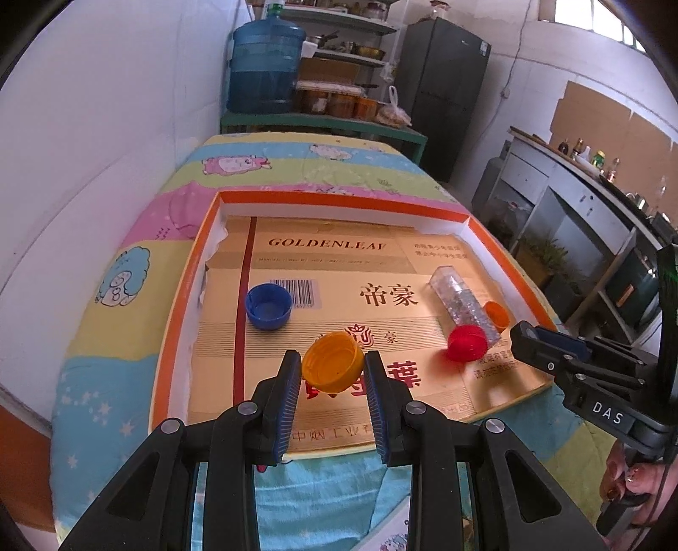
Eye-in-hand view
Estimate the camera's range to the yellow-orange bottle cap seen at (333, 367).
approx. 11.8 cm

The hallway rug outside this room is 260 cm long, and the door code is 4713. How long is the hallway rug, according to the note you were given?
260 cm

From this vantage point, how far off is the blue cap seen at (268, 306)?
approx. 17.2 cm

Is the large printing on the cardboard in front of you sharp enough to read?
Yes, it's clear enough

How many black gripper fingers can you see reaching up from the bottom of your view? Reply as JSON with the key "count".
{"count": 2}

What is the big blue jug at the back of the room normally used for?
It is normally used to store and dispense drinking water.

